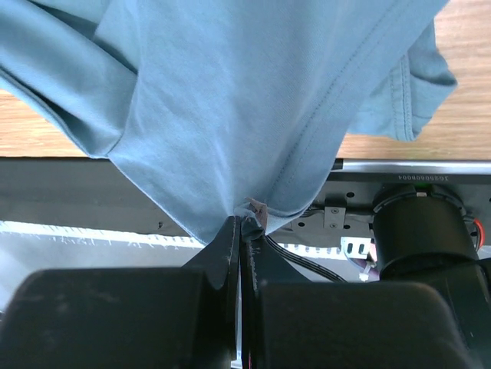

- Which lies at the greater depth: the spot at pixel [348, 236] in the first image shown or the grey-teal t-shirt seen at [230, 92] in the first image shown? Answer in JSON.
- {"estimate": "spot at pixel [348, 236] in the first image shown"}
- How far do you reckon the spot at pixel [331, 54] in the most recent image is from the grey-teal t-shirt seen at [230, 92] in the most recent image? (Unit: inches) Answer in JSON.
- {"estimate_in": 2.5}
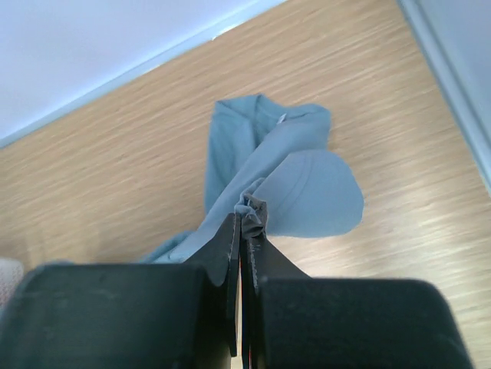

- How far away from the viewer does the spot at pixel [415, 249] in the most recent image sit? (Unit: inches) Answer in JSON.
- {"estimate_in": 18.6}
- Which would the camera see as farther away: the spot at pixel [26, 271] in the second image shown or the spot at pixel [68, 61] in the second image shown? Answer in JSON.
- {"estimate": "spot at pixel [26, 271] in the second image shown"}
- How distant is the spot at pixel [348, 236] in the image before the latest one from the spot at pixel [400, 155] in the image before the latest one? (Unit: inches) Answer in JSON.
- {"estimate_in": 3.9}
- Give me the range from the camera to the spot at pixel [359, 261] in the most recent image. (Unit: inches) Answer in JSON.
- {"estimate_in": 19.4}
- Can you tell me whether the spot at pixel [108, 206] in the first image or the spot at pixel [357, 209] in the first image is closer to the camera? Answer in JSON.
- {"estimate": "spot at pixel [357, 209] in the first image"}
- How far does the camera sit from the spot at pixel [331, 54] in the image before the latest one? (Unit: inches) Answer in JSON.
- {"estimate_in": 6.8}
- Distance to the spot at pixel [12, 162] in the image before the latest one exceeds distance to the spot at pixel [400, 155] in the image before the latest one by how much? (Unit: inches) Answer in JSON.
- {"estimate_in": 3.8}
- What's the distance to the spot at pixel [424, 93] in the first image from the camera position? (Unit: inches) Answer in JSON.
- {"estimate_in": 7.0}
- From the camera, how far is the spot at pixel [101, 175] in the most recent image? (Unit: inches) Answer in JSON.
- {"estimate_in": 26.3}
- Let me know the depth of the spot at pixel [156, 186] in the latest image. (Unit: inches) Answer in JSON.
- {"estimate_in": 24.5}
